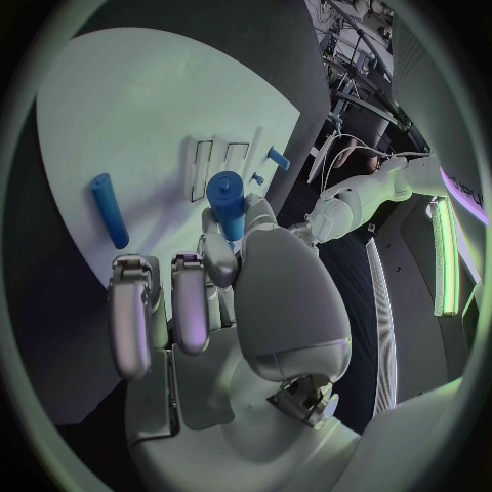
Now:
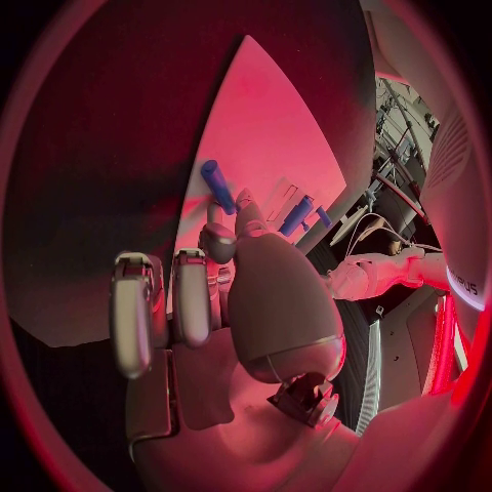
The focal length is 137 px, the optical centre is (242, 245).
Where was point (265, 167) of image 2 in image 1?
[150, 146]
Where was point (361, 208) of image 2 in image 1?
[330, 135]
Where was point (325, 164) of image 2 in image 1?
[254, 94]
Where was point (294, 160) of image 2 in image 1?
[193, 110]
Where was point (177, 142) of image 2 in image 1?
[38, 209]
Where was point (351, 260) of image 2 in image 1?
[327, 195]
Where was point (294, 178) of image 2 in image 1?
[209, 133]
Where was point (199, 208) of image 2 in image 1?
[99, 244]
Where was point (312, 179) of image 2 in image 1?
[241, 122]
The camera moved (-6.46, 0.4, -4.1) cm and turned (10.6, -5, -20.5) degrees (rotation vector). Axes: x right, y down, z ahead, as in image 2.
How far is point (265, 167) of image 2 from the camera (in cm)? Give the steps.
In image 1: (150, 146)
Lens distortion: too large to triangulate
Depth by eye ~ 13.7 cm
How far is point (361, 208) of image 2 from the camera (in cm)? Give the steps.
In image 1: (330, 135)
Lens distortion: too large to triangulate
Depth by eye ~ 118.6 cm
